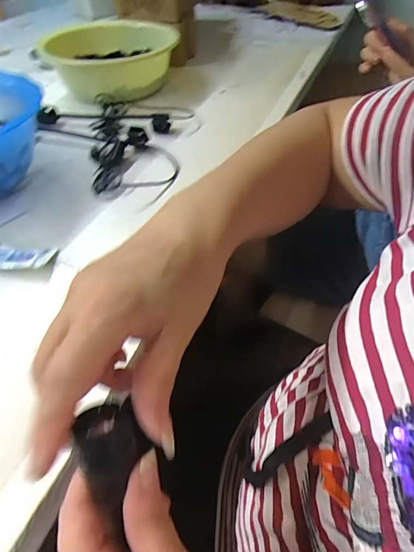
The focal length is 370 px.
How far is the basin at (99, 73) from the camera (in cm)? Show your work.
Edge pixels: (36, 51), (179, 42)
Real size ≈ 25.7 cm
Size in pixels = √((179 - 36)² + (51 - 42)²) = 143 px
Distance = focal length · real size / size in pixels = 370 · 25.7 / 143 = 66.5 cm
